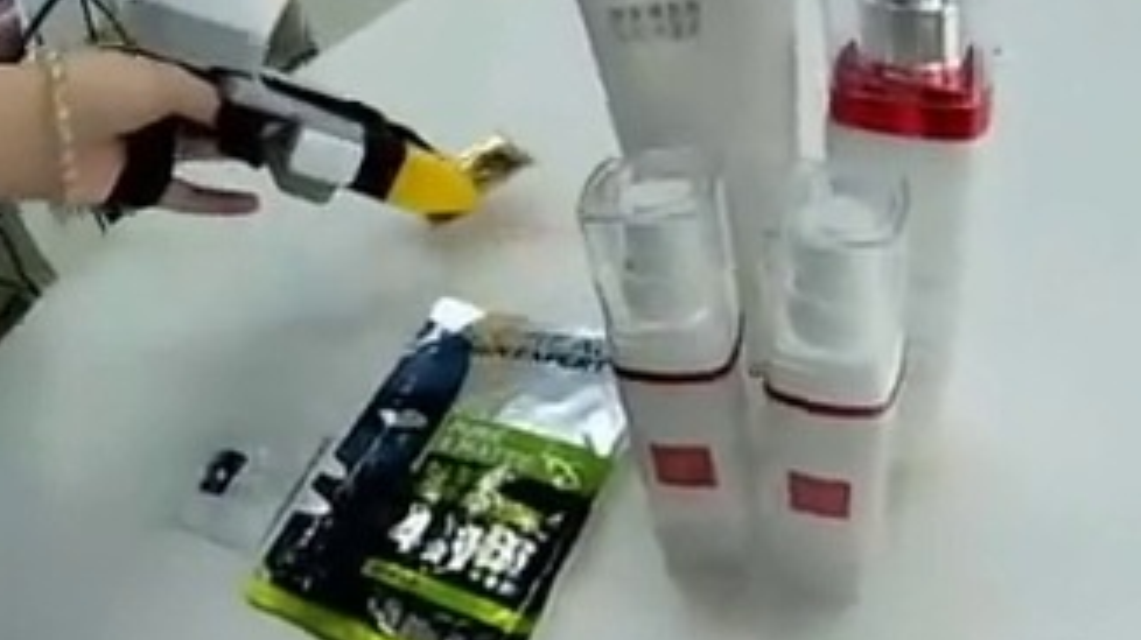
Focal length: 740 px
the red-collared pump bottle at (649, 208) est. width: 27 millimetres
